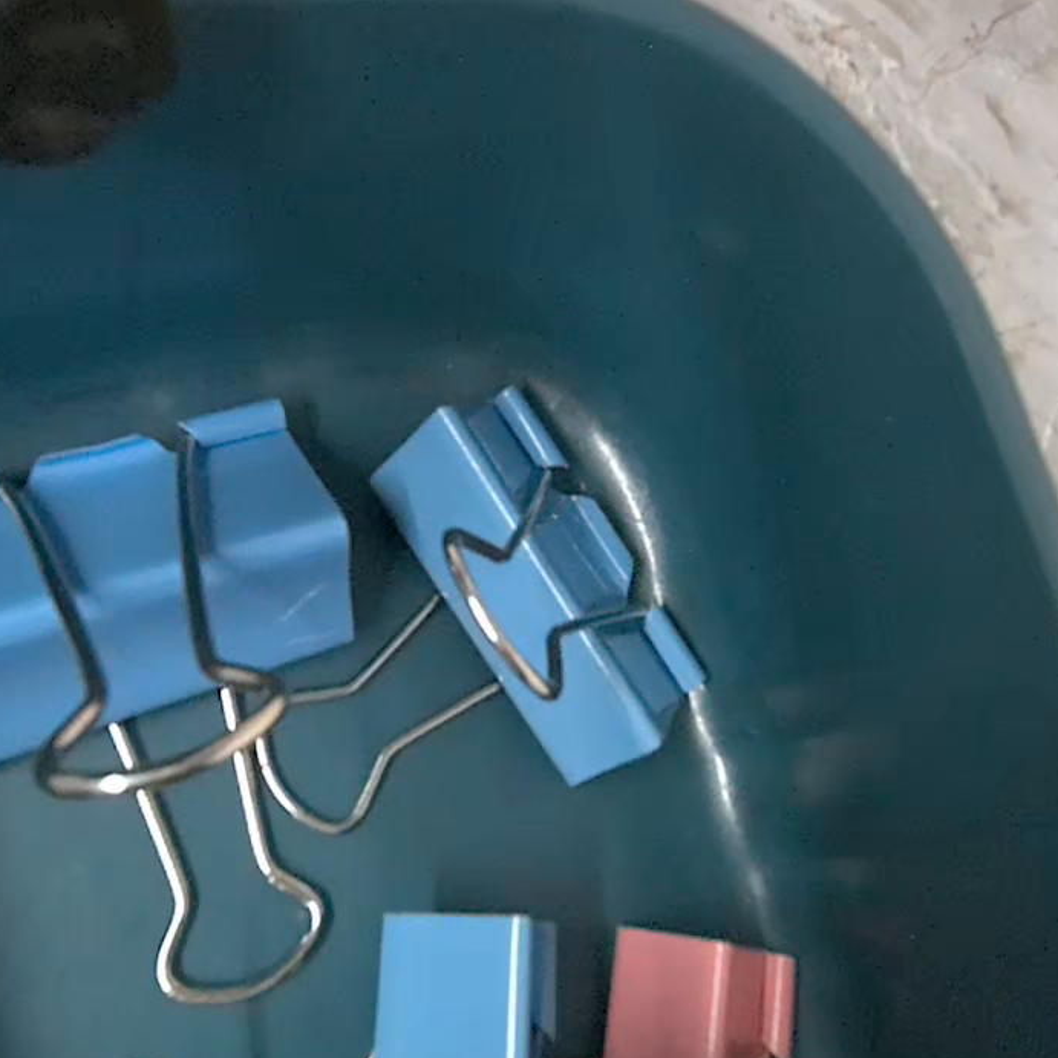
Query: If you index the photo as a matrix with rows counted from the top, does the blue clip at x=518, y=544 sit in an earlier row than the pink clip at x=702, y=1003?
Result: Yes
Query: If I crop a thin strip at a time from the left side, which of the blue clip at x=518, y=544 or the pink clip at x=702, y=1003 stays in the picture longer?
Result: The pink clip
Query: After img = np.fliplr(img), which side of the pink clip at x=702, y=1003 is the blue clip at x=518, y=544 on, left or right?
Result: Right
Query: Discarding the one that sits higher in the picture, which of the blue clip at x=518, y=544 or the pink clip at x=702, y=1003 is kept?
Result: The pink clip
